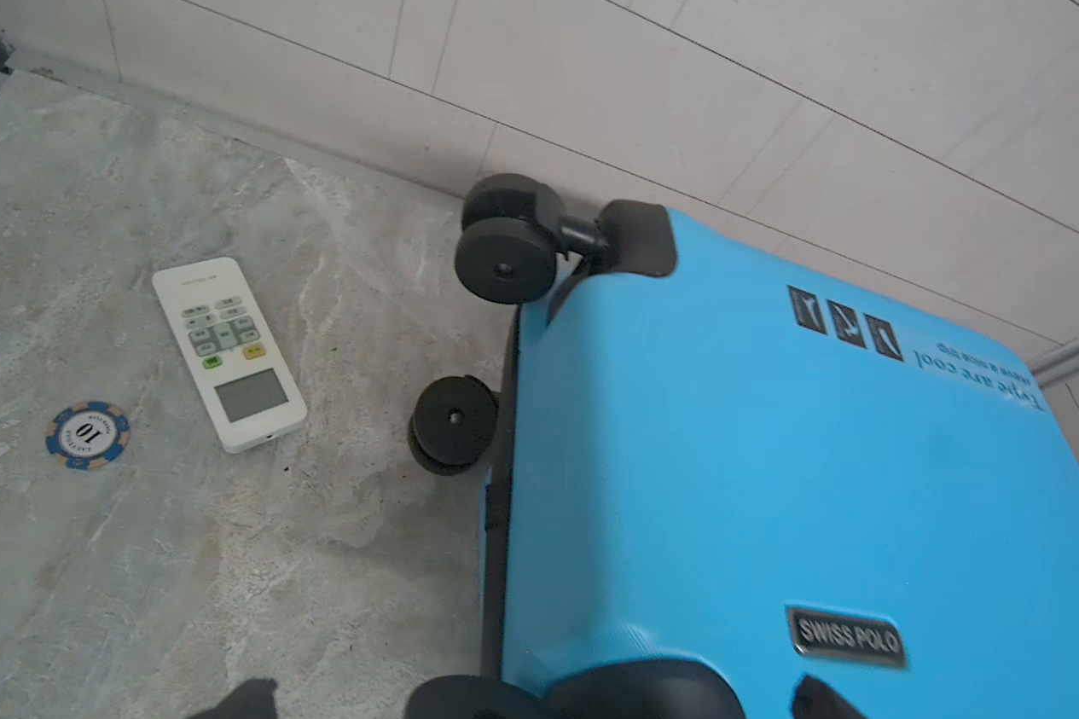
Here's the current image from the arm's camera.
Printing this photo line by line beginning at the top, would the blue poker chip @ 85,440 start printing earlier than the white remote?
no

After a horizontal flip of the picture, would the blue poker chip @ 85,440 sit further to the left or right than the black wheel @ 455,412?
right

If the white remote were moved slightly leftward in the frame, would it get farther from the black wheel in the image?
yes

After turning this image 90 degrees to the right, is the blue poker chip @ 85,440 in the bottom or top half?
top

